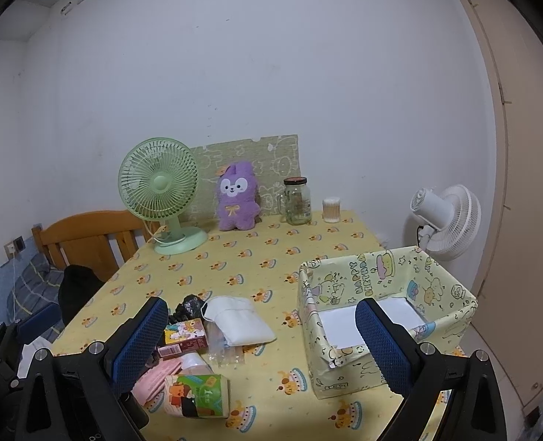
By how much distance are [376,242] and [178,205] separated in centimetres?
52.1

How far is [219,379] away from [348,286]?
217 mm

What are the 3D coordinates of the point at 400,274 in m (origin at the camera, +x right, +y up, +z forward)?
(0.202, -0.080, 0.306)

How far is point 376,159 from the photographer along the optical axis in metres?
0.75

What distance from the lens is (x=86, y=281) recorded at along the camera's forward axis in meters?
0.69

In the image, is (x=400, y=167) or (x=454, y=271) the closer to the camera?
(x=400, y=167)

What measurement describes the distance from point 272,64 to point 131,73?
0.54m

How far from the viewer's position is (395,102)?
67.1 cm

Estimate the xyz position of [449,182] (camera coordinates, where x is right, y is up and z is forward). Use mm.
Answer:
(776, 179, 758)

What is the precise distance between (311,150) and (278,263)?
16.99 inches

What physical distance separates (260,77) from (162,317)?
0.77 metres

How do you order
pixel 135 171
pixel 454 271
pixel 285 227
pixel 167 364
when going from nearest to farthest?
pixel 167 364 < pixel 135 171 < pixel 285 227 < pixel 454 271

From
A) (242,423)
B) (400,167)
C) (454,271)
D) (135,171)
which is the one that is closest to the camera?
(242,423)

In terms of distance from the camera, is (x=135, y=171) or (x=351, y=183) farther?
(x=351, y=183)

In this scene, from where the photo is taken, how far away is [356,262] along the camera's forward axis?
30.4 centimetres

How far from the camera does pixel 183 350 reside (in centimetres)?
24.4

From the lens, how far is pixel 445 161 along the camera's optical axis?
2.394 feet

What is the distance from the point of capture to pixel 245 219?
0.70 metres

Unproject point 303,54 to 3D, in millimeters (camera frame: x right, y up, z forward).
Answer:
(117, 575, 624)

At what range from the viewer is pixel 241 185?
698 mm

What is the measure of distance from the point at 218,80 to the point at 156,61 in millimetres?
274

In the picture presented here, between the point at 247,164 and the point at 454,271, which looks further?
the point at 454,271

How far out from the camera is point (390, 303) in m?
0.31
